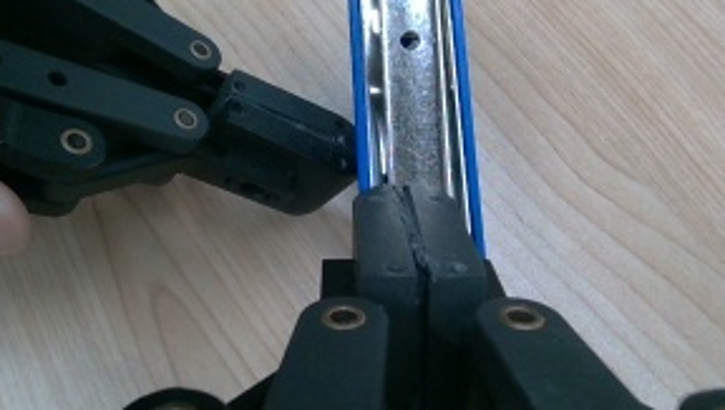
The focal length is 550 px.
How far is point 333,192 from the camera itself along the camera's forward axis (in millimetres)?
135

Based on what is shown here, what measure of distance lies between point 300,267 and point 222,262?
0.86 inches

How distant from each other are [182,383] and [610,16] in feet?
0.570

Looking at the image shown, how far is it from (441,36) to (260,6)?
0.104m

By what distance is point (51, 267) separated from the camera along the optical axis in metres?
0.153

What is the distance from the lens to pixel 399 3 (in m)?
0.107

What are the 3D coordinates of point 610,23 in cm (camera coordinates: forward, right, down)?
(18.1, 8.2, -6.0)

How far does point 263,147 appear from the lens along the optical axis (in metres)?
0.119

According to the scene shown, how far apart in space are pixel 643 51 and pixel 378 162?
12.2 cm

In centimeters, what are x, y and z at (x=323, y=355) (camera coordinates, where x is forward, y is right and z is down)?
(6.2, -0.4, 1.7)

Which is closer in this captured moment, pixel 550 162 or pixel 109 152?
pixel 109 152

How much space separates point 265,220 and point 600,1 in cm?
13.3

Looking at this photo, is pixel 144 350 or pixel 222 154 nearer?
pixel 222 154

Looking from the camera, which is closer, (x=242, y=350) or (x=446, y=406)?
(x=446, y=406)

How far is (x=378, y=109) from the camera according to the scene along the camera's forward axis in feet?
0.344

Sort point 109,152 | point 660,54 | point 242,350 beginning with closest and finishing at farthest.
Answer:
point 109,152
point 242,350
point 660,54

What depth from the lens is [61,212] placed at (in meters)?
0.105

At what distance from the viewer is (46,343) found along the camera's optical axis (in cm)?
14.5

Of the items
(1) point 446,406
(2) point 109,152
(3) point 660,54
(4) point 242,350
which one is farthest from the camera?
(3) point 660,54

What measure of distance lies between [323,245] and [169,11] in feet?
0.333

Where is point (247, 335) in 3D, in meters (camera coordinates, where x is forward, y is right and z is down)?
(0.145, -0.030, 0.035)

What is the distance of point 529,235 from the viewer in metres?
0.154

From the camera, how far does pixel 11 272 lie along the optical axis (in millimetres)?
153
